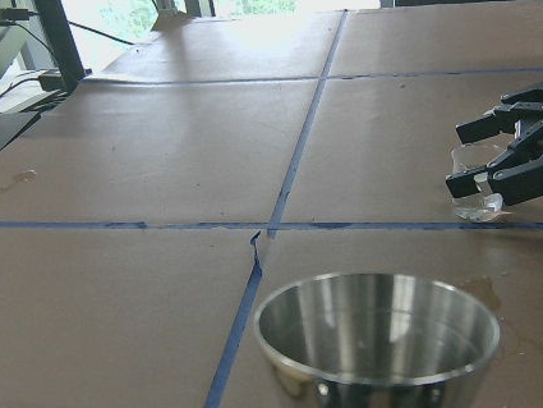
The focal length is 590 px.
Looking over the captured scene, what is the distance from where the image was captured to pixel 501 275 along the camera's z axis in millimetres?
471

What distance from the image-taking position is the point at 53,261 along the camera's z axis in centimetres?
57.5

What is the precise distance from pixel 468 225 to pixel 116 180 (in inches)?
15.60

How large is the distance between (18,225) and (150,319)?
0.237 metres

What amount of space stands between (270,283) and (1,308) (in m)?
0.229

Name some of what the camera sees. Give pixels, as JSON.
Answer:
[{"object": "jigger", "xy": [376, 370]}]

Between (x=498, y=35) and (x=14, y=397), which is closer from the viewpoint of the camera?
(x=14, y=397)

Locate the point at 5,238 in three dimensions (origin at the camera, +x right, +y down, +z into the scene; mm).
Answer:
(-266, 35, 623)

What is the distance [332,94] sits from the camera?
33.32 inches

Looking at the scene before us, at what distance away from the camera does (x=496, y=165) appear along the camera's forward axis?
0.489 meters

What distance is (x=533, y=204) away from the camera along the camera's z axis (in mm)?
548

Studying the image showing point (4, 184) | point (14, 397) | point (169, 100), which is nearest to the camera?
point (14, 397)

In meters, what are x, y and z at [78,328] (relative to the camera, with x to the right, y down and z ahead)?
(-0.153, 0.099, 0.489)

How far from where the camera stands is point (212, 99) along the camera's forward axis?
0.886 metres

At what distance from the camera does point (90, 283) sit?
0.538 meters

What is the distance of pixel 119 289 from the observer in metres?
0.525

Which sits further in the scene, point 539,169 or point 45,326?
point 45,326

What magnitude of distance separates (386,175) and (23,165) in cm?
45.1
